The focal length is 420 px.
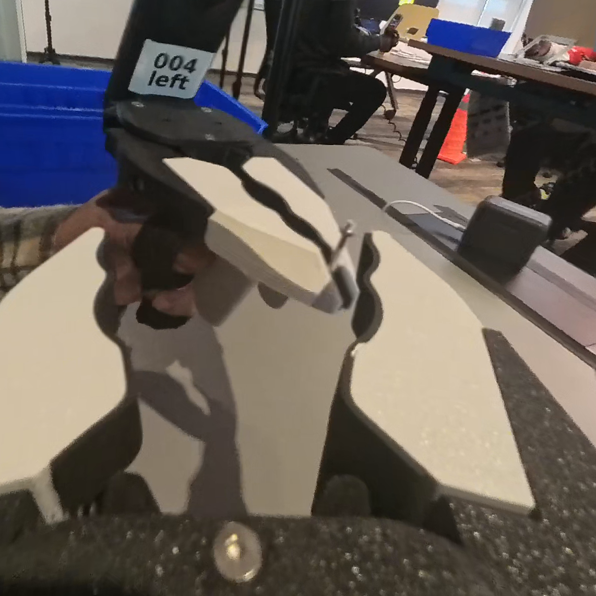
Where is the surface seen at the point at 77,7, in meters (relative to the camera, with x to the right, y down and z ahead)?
(-2.210, -2.923, 3.678)

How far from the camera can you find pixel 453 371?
0.277 ft

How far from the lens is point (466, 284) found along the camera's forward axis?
48.1cm

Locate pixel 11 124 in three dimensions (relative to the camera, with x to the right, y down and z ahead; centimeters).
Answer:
(-25.0, -15.1, 32.1)

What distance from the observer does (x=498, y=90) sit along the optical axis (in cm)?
183.6

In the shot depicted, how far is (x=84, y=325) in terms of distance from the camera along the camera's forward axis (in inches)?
3.20

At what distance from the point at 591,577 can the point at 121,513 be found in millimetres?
59

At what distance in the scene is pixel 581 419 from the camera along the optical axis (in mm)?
357

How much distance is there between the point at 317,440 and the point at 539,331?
0.277 metres

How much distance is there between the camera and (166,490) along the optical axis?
0.226 metres

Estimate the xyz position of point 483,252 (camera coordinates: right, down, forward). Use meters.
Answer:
(0.220, -0.061, 0.550)

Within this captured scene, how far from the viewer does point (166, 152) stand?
0.173 meters

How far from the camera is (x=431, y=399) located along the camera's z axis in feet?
0.257

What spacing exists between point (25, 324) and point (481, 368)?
0.294 feet

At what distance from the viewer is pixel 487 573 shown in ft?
0.179
